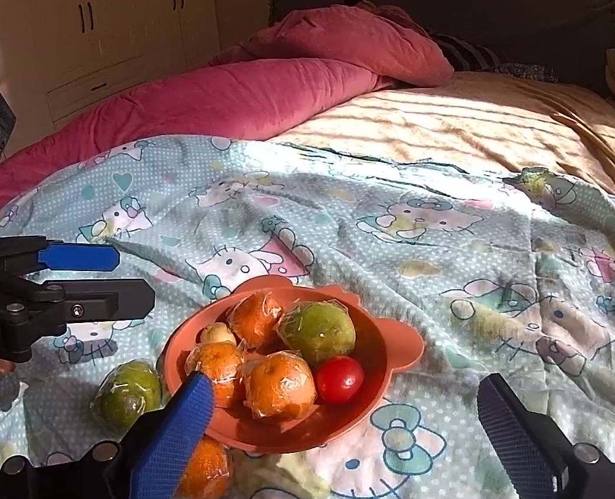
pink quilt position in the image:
(255, 93)
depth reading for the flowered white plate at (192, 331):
flowered white plate not found
